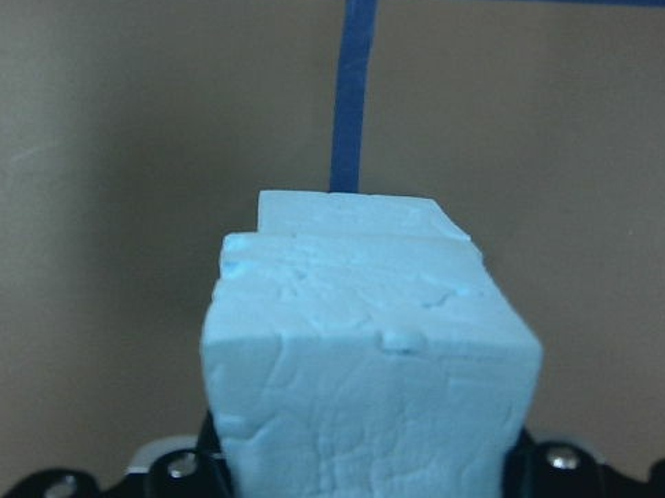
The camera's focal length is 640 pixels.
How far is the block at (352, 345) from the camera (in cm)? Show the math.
Real size: about 6.2 cm
Edge pixels: (202, 345), (539, 345)
Size in pixels = 539 - 202 = 337 px
Depth = focal length * real size / size in pixels = 640 * 6.2 / 337 = 11.8 cm
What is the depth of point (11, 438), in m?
0.241
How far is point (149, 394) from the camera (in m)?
0.238
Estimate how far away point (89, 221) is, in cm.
22.5
